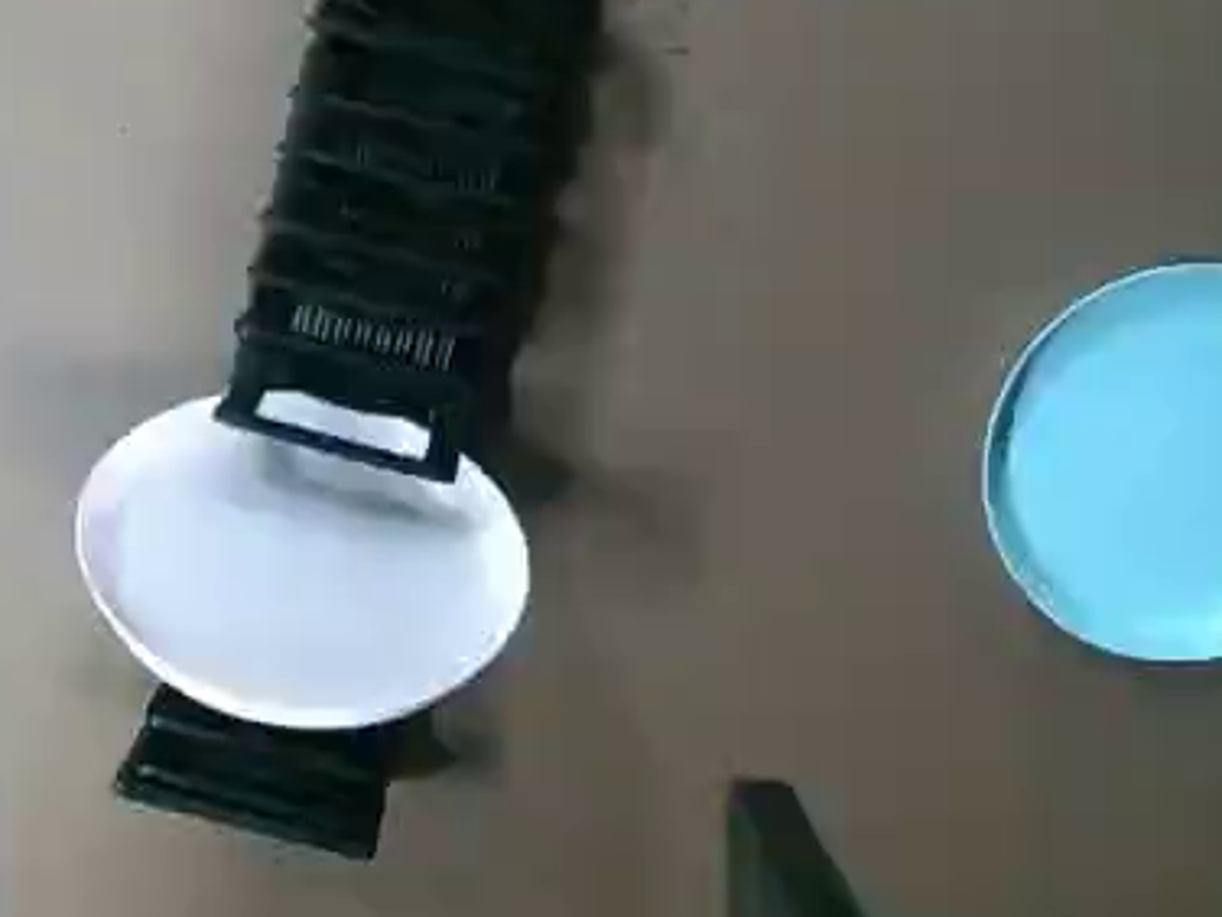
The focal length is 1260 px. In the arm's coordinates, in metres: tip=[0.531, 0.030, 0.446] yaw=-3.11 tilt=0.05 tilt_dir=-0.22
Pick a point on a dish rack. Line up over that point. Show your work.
Dish rack: at (424, 144)
Going straight down, the gripper lands at: (459, 375)
Offset right in the picture ≈ -0.015 m
Offset up in the picture ≈ 0.104 m
Picture right, in the arm's axes = (cos(yaw), sin(yaw)) = (cos(-3.11), sin(-3.11)) = (-1.000, -0.032)
Picture up, in the arm's axes = (-sin(yaw), cos(yaw)) = (0.032, -1.000)
Move = offset right × picture right + offset up × picture up = -0.015 × (-1.000, -0.032) + 0.104 × (0.032, -1.000) = (0.018, -0.104) m
New position = tip + move = (0.531, 0.030) + (0.018, -0.104) = (0.549, -0.074) m
Distance to move = √(0.018² + (-0.104)²) = 0.106 m
Lined up to begin with (within 0.02 m)? 0.106 ≥ 0.02, so no
